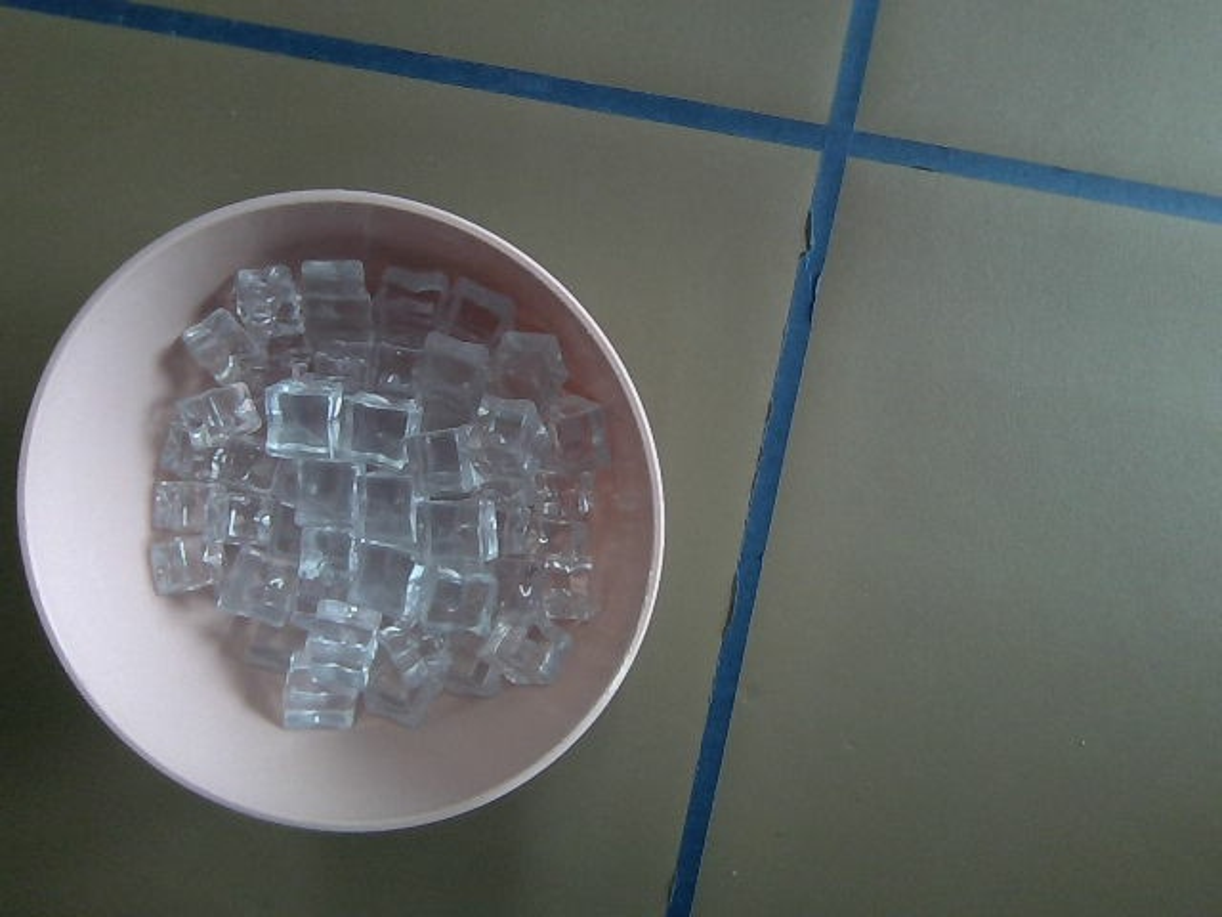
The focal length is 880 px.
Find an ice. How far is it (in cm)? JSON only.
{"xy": [214, 415], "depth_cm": 31.4}
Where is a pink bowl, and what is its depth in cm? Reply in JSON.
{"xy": [155, 663], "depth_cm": 30.9}
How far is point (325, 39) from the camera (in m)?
0.350
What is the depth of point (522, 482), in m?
0.316
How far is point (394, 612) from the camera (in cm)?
31.8
